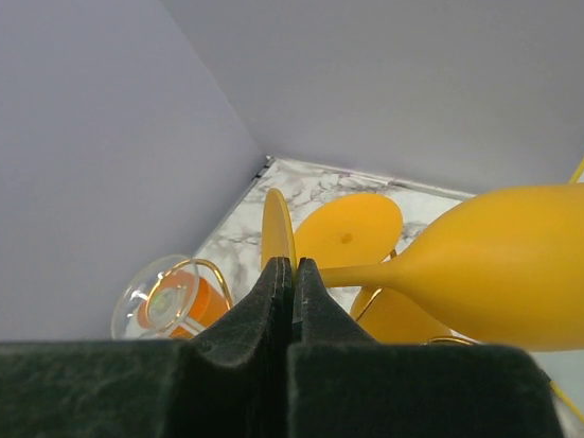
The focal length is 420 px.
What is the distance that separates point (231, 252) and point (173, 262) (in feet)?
1.65

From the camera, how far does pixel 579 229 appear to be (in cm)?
16.0

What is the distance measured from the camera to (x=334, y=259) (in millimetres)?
248

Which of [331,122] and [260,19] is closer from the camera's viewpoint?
[260,19]

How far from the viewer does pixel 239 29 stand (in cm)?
65.8

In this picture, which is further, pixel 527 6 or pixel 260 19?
pixel 260 19

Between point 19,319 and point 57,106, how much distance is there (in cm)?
34.0

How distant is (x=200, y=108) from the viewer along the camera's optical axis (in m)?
0.82

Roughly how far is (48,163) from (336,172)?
0.49 m

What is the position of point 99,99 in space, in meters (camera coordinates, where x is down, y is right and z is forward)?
(-0.195, -0.313, 0.683)

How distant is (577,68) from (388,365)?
0.48 metres

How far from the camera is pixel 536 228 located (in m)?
0.16

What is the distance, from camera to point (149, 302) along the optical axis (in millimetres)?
275

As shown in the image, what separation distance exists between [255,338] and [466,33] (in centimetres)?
46.1

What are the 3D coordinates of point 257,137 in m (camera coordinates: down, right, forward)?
(-0.181, -0.077, 0.927)

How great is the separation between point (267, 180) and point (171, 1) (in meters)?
0.37

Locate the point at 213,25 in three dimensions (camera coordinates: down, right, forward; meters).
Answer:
(-0.321, -0.130, 0.690)

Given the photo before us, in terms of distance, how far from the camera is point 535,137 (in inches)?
19.17

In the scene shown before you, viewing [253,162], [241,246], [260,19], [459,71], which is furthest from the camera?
[253,162]

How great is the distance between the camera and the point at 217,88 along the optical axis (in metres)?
0.84

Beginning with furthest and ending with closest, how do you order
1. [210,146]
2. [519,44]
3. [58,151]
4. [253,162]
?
[253,162] → [210,146] → [58,151] → [519,44]

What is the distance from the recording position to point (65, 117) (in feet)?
2.14

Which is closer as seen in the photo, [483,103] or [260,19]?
[483,103]
